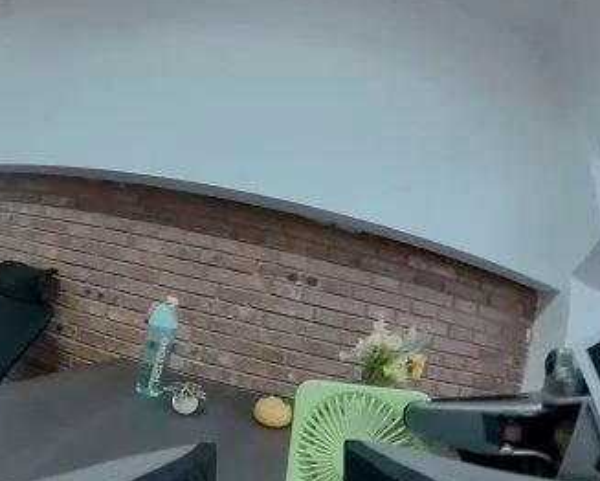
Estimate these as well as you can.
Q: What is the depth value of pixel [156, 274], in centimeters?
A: approximately 98.8 centimeters
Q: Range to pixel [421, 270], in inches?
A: approximately 42.2 inches
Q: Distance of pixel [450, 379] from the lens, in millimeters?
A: approximately 958 millimeters
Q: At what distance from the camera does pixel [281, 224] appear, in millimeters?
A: approximately 1078 millimeters
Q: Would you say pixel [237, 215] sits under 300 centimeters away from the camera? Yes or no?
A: yes
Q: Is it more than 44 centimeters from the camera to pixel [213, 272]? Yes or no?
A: yes
